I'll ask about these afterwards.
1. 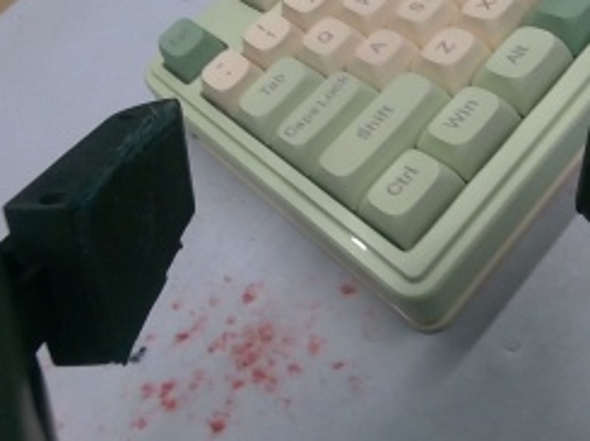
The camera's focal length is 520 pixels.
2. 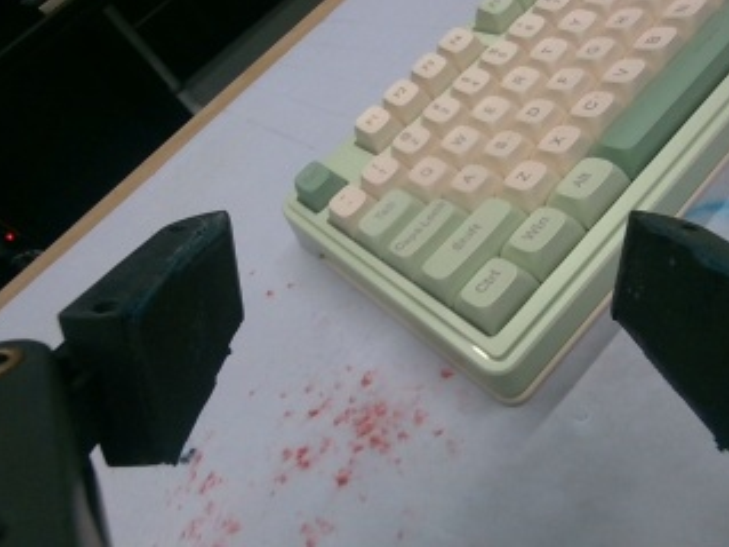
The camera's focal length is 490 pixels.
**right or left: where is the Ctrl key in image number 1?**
Right

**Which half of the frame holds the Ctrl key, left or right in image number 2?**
Right

